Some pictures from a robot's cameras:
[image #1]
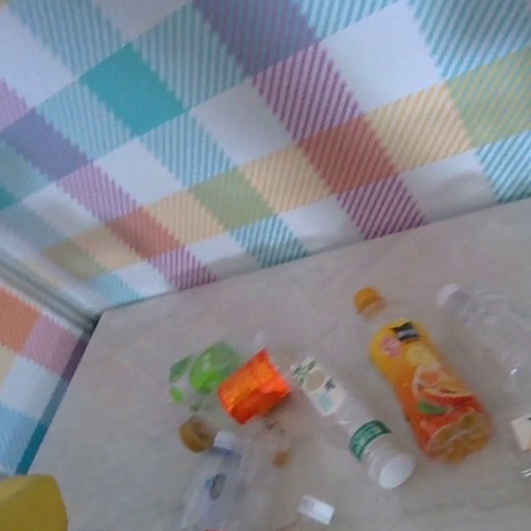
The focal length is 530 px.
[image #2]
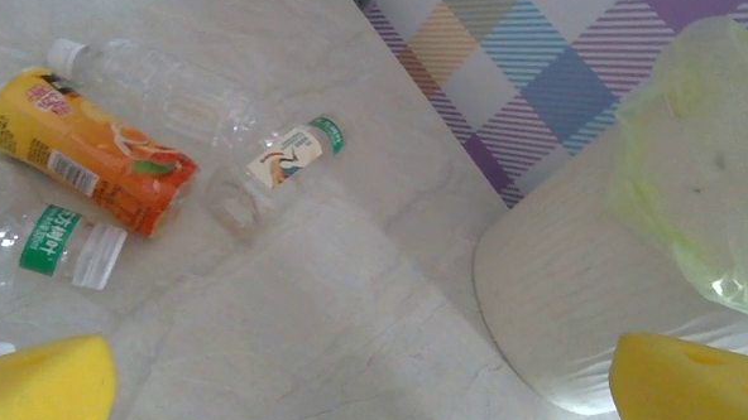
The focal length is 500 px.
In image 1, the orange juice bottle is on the right.
